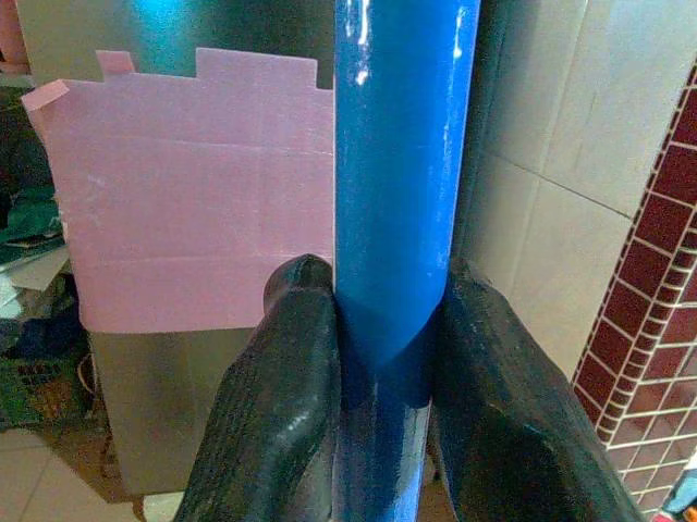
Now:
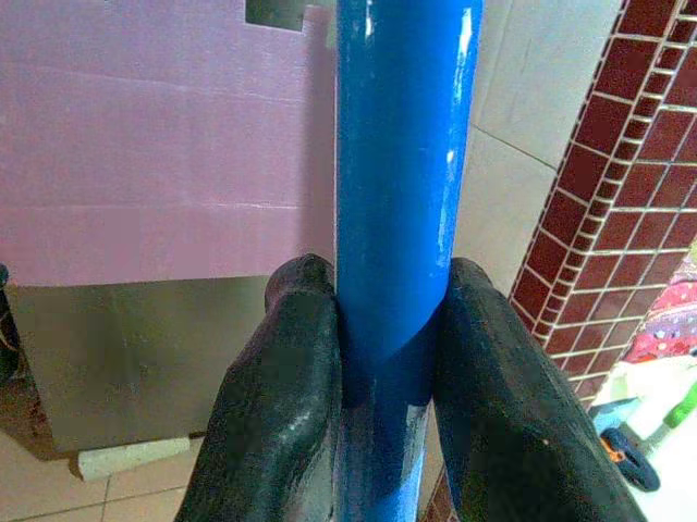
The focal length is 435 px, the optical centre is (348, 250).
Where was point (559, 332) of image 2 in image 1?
[644, 388]
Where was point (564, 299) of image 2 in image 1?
[649, 353]
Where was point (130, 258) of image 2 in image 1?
[203, 306]
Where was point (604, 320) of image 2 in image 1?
[695, 376]
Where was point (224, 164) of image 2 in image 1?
[293, 218]
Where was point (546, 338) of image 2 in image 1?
[629, 395]
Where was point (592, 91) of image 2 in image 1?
[670, 141]
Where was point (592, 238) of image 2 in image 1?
[679, 290]
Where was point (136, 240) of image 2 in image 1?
[210, 290]
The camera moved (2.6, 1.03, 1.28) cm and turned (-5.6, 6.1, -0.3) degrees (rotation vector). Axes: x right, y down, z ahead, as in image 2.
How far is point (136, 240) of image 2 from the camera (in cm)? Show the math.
Same point in image 1: (210, 290)
Lens distortion: small
Without the rotation = (210, 290) rotated by (5.6, -6.1, 0.3) degrees = (158, 247)
Parallax in x = 158 - 136 = 22 px
Pixels from centre = 158 - 348 = -190 px
Depth = (focal length × move right - pixels from centre × move ahead) / parallax = (435 × 2.6 - (-190) × 1.28) / 22 = (1131 - (-243.2)) / 22 = 1374.2 / 22 = 62.5 cm
